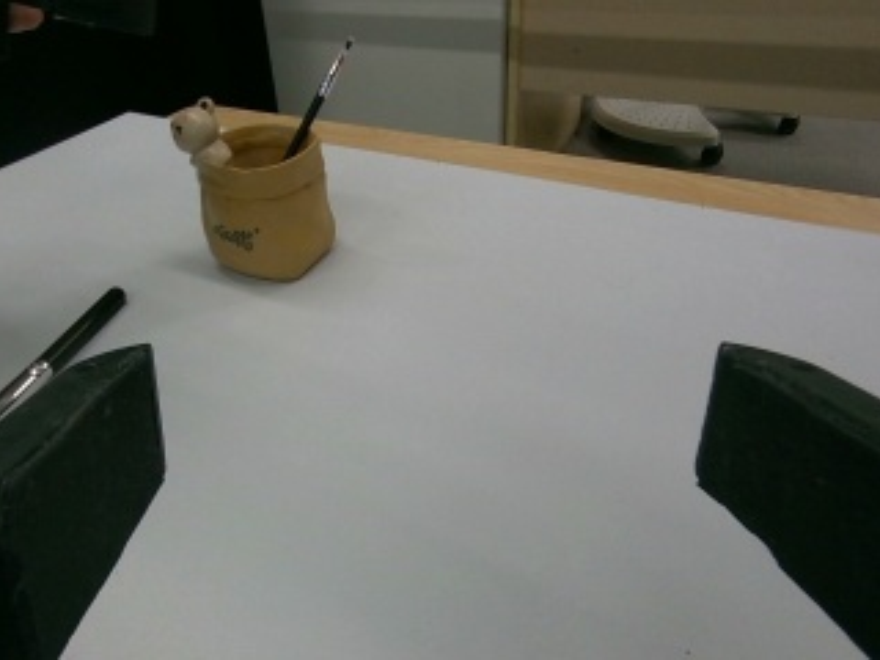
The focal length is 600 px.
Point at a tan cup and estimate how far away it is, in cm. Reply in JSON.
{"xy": [268, 226], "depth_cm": 35.3}
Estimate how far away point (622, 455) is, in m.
0.250
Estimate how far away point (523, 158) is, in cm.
52.9
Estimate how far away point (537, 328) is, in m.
0.320
